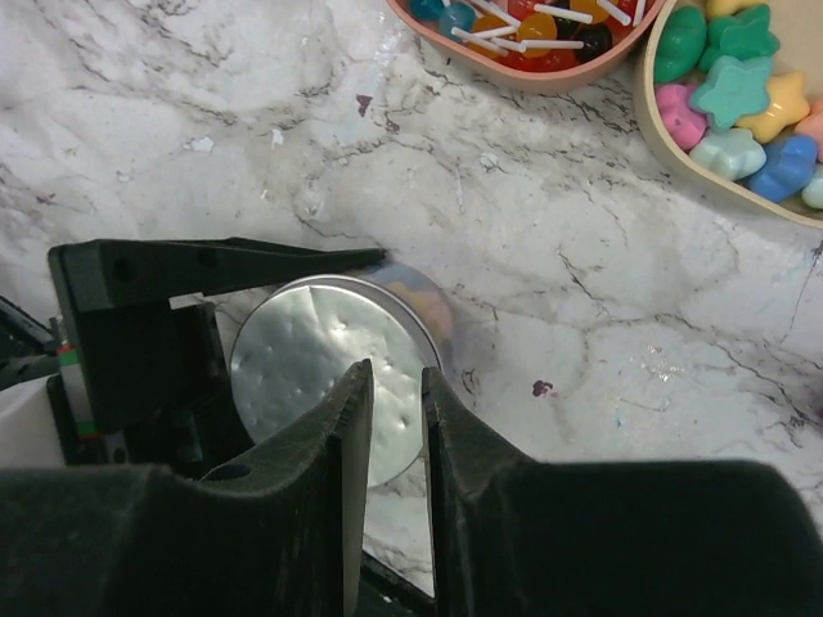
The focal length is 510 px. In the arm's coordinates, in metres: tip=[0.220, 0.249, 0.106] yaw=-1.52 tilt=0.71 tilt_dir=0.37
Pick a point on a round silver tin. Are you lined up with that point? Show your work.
Round silver tin: at (322, 324)
Spot straight below the gripper: (419, 353)
Gap right in the picture ~ -0.036 m
Gap up in the picture ~ 0.009 m
Picture right, in the arm's axes = (cos(yaw), sin(yaw)) = (cos(-1.52), sin(-1.52)) = (0.051, -0.999)
Picture up, in the arm's axes = (-sin(yaw), cos(yaw)) = (0.999, 0.051)
Move = gap right * picture right + gap up * picture up = -0.036 * (0.051, -0.999) + 0.009 * (0.999, 0.051) = (0.007, 0.036) m
Target = tip + move = (0.220, 0.249) + (0.007, 0.036) = (0.227, 0.285) m
Length of the move = sqrt(0.007**2 + 0.036**2) = 0.037 m
Lined up (within 0.02 m)? 0.037 >= 0.02, so no
